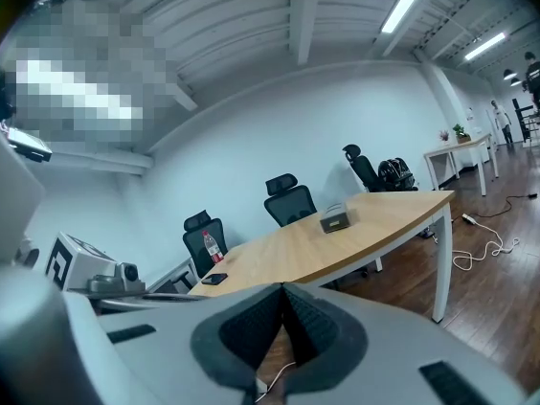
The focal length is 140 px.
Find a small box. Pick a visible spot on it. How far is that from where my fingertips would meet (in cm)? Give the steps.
Where the fingertips would meet: pixel (274, 283), depth ≈ 10.7 cm
Small box: pixel (334, 218), depth ≈ 58.0 cm
Ahead = object depth - fingertip depth = 58.0 - 10.7 = 47.3 cm
Right of the fingertips ≈ 22.1 cm
Down from the fingertips ≈ -3.9 cm
Total distance = √(ahead² + right² + down²) = √(47.3² + 22.1² + (-3.9)²) = 52.4 cm
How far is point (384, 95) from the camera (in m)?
1.67
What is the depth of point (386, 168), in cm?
143.1
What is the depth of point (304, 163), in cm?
183.6
